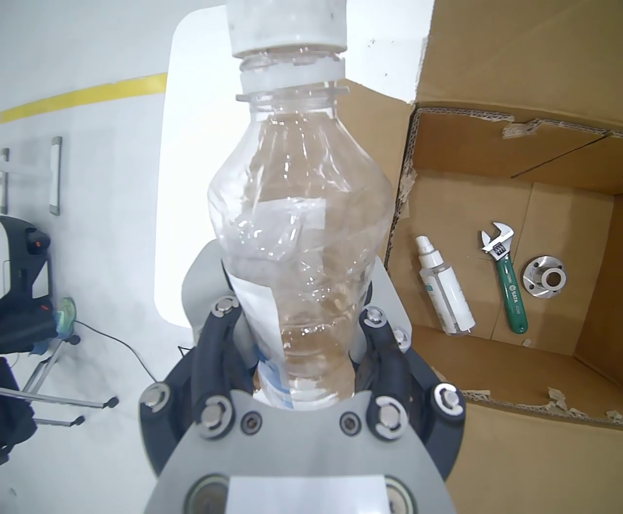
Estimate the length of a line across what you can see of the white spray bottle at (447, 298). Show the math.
True span: about 13.6 cm
Opposite edges: (420, 236), (462, 333)
Span in the image = sqrt((462 - 420)^2 + (333 - 236)^2) = 106 px
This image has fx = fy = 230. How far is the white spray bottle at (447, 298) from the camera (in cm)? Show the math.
Distance = focal length * true span / span in the image = 230 * 13.6 / 106 = 29.5 cm
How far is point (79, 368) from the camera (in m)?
1.40
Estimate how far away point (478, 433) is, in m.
0.17
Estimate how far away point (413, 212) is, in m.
0.33
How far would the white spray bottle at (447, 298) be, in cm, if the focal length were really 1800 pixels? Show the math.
Distance = focal length * true span / span in the image = 1800 * 13.6 / 106 = 230.9 cm
